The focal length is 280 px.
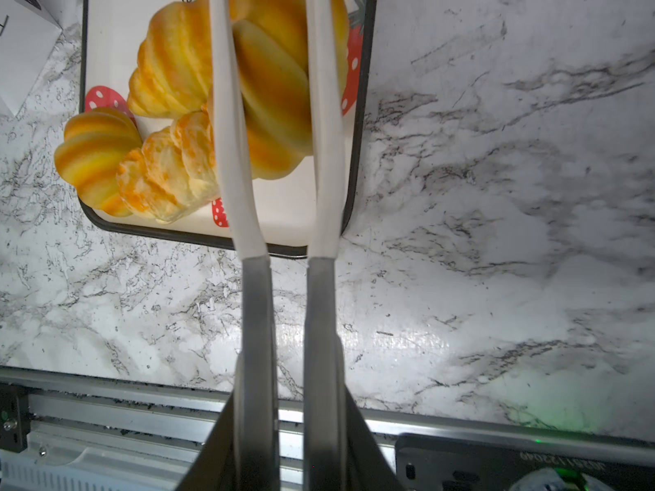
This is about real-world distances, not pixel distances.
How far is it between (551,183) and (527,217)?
0.078 feet

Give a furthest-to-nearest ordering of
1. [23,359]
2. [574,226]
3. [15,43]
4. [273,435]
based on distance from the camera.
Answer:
1. [23,359]
2. [15,43]
3. [574,226]
4. [273,435]

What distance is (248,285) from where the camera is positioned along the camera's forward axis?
70 mm

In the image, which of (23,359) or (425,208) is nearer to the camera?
(425,208)

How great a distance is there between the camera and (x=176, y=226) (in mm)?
234

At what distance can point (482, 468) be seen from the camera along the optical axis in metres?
0.204

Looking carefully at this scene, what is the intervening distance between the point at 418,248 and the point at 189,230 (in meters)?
0.191

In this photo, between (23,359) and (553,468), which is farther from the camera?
(23,359)

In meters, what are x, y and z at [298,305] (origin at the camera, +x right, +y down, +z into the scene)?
(-0.026, 0.046, 0.226)

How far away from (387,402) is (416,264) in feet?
0.330

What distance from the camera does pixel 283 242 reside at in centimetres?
21.9

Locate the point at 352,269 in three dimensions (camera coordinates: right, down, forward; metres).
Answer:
(0.017, 0.017, 0.217)

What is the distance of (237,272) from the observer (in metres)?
0.234

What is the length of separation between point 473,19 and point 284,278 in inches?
8.54

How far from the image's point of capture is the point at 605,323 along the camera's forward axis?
0.639 feet

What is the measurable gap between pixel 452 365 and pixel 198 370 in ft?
0.697

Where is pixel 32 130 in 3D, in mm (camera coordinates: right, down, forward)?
(-330, -121, 264)

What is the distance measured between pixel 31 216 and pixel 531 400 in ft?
1.614

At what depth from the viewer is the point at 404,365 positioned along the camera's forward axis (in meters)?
0.216

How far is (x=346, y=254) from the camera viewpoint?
21.7 centimetres

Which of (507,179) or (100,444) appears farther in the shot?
(100,444)

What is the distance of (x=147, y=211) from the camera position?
0.196 metres

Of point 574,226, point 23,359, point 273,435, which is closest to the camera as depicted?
point 273,435
